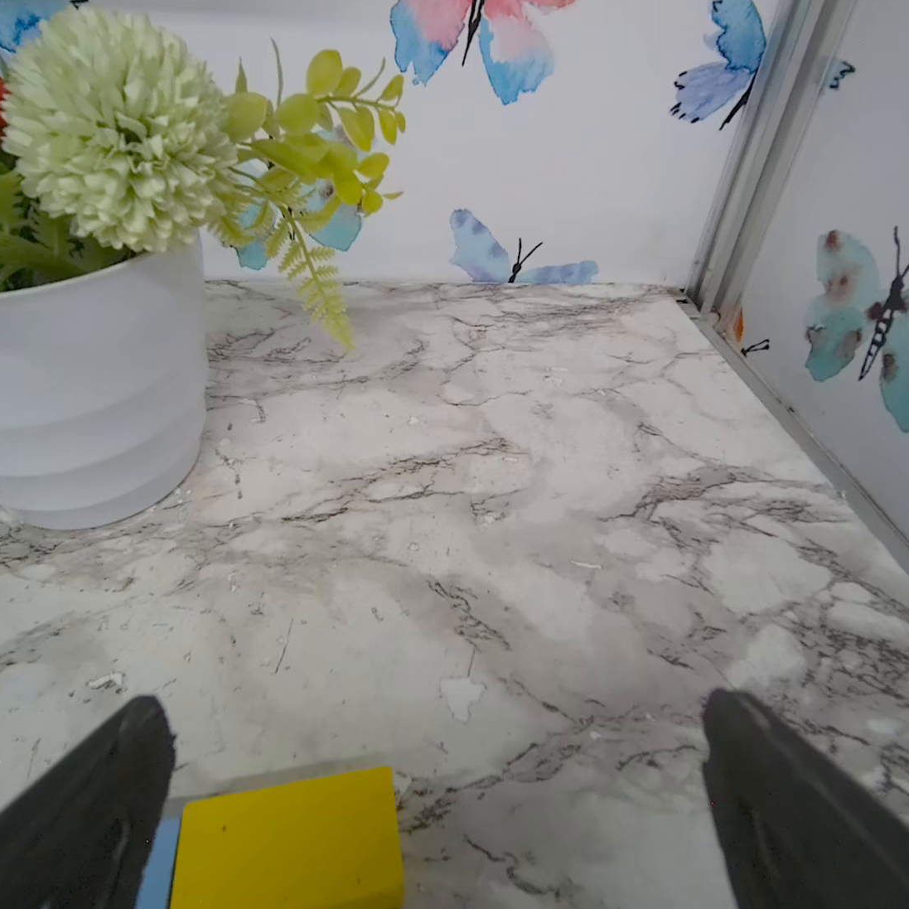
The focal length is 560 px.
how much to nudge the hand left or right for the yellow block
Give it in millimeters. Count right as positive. -39
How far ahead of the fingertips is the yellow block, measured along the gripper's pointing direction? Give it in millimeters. 23
